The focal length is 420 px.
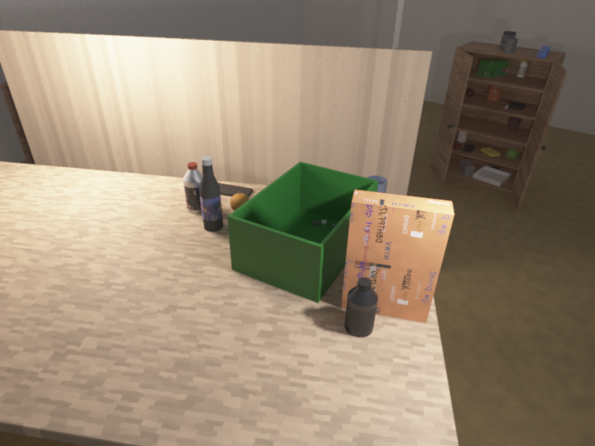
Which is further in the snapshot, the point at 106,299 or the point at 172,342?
the point at 106,299

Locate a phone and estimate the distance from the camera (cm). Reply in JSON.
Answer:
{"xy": [233, 189], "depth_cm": 150.8}

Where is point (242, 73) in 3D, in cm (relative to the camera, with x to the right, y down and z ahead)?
(-21.8, -59.6, 169.5)

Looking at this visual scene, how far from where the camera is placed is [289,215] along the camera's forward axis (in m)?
1.358

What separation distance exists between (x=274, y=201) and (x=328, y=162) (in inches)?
26.26

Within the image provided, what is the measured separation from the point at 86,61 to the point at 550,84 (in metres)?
2.416

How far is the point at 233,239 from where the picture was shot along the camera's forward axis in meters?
1.082

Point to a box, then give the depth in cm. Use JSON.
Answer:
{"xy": [397, 250], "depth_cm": 90.4}

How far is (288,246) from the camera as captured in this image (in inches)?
39.33

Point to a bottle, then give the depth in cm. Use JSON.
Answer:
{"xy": [193, 188], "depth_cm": 132.9}

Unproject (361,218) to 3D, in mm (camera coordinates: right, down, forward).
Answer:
(132, -10, 882)

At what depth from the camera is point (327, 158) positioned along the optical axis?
1.833 m

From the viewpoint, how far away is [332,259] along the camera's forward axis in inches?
41.27

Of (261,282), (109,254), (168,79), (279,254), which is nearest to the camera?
(279,254)

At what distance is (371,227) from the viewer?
88.7 cm

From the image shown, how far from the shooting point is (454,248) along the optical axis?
91.28 inches

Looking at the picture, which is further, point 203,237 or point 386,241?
point 203,237

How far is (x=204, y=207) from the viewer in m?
1.252

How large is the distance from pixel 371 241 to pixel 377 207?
0.083 metres

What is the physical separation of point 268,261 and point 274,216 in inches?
9.36
